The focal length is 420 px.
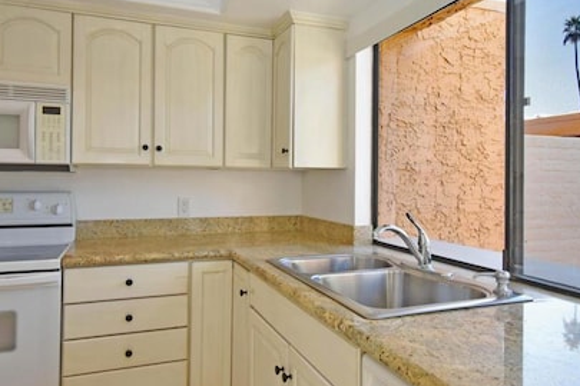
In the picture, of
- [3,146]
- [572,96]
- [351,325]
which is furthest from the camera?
[3,146]

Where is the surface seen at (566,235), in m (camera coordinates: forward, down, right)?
(1.46, 0.14, 0.91)

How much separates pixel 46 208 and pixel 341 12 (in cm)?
185

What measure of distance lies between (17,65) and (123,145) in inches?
23.5

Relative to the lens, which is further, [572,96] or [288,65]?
[288,65]

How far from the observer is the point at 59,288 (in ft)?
5.63

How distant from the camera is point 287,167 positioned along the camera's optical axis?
2.29m

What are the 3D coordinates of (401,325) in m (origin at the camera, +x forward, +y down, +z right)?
(1.03, 0.32, 0.26)

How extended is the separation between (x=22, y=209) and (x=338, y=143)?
169cm

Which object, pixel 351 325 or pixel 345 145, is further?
pixel 345 145

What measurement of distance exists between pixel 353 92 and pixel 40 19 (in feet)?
5.24

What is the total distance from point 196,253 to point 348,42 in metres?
1.38

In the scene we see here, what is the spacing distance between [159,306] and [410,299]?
1091 millimetres

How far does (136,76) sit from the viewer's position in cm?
214

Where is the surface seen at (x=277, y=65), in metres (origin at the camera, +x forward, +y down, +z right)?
(2.40, -0.73, -0.08)

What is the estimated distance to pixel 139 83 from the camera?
2.15m

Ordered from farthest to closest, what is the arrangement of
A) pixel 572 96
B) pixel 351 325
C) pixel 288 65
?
pixel 288 65
pixel 572 96
pixel 351 325

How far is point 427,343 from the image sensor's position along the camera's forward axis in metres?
0.92

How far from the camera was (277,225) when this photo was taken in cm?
274

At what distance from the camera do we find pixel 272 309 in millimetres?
1547

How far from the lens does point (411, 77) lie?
2.27 metres

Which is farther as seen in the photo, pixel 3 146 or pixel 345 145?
pixel 345 145

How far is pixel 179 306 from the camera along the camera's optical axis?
6.38 ft
